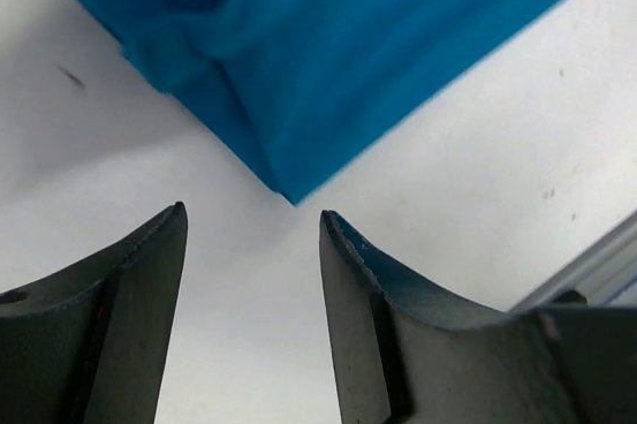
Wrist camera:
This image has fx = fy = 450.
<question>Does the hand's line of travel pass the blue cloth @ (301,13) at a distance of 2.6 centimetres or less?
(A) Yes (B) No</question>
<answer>B</answer>
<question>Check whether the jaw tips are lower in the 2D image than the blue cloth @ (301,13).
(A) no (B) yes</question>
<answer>B</answer>
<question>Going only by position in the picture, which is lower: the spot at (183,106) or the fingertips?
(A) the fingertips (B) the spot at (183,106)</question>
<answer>A</answer>
